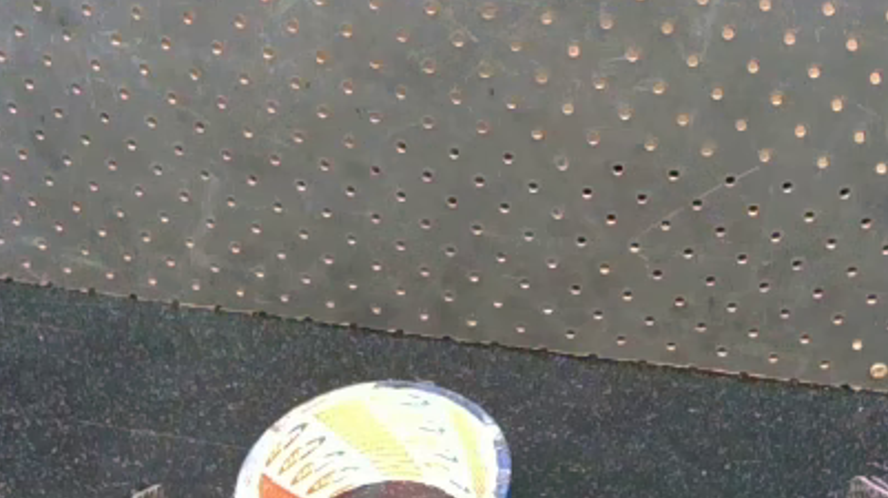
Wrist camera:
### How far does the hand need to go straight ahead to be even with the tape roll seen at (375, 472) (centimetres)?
approximately 15.0 centimetres

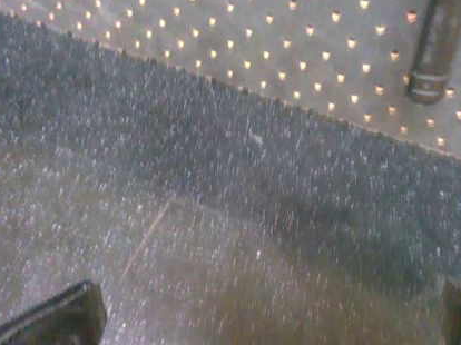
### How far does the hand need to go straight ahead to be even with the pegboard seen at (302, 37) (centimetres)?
approximately 16.5 centimetres

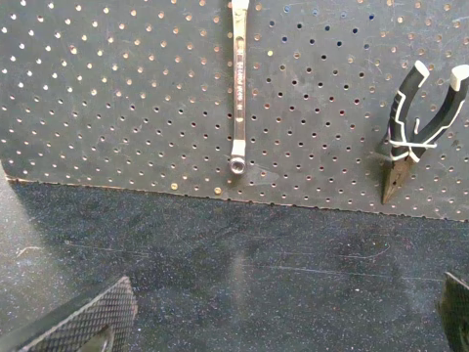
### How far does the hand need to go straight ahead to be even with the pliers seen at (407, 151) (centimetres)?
approximately 22.4 centimetres

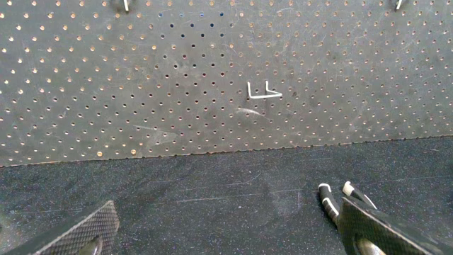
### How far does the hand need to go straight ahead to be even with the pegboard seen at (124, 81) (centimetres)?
approximately 23.4 centimetres

